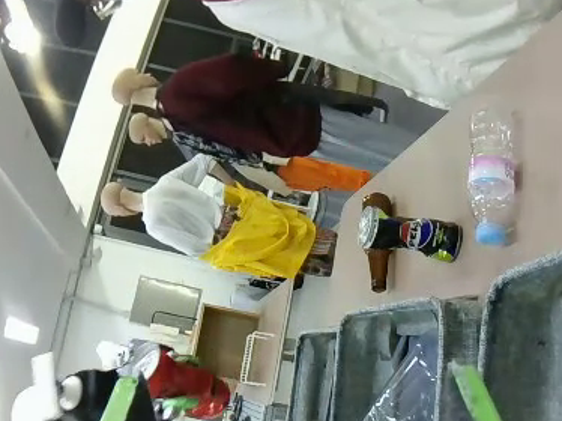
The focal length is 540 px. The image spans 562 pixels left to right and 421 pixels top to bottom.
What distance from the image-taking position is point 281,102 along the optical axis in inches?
84.25

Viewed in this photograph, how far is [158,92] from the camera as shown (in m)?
2.148

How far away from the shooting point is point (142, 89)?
2.319 m

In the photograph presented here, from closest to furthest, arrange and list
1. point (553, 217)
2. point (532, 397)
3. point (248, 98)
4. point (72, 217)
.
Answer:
point (532, 397)
point (553, 217)
point (248, 98)
point (72, 217)

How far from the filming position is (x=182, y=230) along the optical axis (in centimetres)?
256.1

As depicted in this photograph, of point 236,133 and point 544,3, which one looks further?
point 236,133

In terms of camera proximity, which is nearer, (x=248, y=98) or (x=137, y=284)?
(x=248, y=98)

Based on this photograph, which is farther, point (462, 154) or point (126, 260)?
point (126, 260)

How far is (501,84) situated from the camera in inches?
26.15

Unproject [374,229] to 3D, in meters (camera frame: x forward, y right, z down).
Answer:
(0.677, 0.117, 0.023)

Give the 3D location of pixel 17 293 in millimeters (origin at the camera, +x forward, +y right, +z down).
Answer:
(3815, -2016, 616)

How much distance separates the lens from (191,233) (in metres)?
2.573

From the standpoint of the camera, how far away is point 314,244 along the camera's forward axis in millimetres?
2708

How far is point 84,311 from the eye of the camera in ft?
17.208

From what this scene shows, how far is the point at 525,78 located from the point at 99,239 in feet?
17.700

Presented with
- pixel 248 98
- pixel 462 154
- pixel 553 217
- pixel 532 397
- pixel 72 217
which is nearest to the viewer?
pixel 532 397

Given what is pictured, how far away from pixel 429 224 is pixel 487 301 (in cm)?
26.1

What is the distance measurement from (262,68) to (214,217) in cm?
80.9

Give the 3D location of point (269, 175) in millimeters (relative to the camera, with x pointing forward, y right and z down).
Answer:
(2920, -60, -189)

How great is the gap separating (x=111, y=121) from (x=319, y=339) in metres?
4.904

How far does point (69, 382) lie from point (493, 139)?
22.93 inches

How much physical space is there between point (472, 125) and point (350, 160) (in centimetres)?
166.8

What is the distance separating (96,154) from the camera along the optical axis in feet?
17.557
